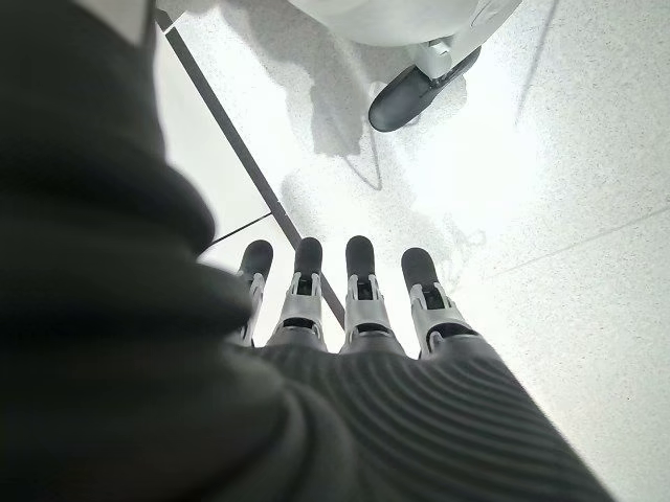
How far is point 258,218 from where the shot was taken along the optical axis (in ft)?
1.640

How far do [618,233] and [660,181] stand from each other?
0.303ft

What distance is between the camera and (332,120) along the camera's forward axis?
563mm

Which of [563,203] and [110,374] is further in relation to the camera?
[563,203]

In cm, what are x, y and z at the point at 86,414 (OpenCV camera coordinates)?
(-3.0, 2.2, 4.2)

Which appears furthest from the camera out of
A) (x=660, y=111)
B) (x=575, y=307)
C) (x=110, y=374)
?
(x=575, y=307)

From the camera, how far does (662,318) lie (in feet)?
1.659

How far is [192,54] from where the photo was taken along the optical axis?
0.585 meters

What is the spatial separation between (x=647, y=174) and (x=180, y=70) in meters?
0.737

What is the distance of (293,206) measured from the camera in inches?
24.52

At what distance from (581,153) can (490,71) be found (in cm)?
19.0

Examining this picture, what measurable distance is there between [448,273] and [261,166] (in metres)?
0.413

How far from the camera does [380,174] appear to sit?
1.867ft

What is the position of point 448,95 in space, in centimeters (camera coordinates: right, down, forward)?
(22.8, -25.4, 50.7)

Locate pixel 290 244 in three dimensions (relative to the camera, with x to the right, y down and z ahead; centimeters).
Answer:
(-3.1, -1.4, 55.3)

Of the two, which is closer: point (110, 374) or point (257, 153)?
point (110, 374)

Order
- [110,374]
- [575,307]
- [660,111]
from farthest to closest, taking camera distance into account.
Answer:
[575,307] → [660,111] → [110,374]

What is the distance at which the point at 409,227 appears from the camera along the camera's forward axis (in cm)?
58.2

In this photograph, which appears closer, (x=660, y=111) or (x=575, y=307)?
(x=660, y=111)

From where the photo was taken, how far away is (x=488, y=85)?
1.601ft

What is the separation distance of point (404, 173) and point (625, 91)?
0.324 meters

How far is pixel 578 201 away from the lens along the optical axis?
1.638ft

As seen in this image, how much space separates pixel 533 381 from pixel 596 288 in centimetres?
20.6
